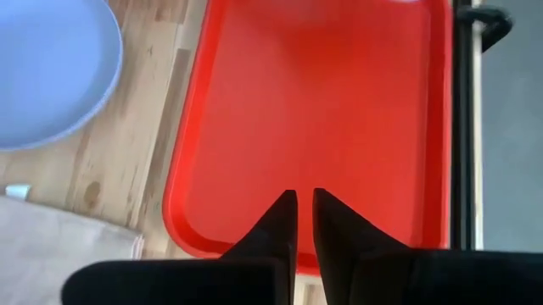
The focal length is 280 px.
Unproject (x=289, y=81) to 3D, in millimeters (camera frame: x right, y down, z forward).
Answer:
(18, -102, 393)

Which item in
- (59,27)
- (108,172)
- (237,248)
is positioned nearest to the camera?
(237,248)

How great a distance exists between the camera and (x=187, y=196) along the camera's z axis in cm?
35.5

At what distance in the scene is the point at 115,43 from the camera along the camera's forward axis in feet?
1.20

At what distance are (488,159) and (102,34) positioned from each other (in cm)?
159.4

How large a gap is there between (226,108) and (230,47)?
0.09 m

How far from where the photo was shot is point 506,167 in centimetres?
131.8

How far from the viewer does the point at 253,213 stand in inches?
14.01

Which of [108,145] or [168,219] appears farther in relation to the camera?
[108,145]

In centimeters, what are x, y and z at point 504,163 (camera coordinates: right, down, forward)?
(110.6, 5.5, 132.1)

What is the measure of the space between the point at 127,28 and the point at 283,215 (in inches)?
17.30

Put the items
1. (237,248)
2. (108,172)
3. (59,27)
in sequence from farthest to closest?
1. (59,27)
2. (108,172)
3. (237,248)

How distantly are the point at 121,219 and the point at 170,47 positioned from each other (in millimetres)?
248

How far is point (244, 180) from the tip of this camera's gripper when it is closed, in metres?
0.26

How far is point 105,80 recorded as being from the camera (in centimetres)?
36.3

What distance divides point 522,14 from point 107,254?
7.005 feet

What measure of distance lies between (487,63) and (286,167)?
5.240 feet

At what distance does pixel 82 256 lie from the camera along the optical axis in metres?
0.33

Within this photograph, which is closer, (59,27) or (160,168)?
(160,168)

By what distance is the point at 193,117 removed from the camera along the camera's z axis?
365mm

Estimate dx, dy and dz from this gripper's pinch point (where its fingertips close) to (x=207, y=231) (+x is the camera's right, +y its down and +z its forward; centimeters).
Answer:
(-9.9, 8.2, 23.9)

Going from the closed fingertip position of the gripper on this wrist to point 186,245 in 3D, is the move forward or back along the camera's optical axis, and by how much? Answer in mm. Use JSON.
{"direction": "forward", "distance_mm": 215}

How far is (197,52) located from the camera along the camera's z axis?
0.37 m

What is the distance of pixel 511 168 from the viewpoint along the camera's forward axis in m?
1.32

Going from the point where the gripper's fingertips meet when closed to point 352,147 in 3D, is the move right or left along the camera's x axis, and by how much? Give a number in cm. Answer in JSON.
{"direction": "right", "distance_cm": 9.3}

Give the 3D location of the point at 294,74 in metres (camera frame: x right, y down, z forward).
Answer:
(0.025, -0.112, 0.396)

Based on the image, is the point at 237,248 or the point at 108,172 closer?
the point at 237,248
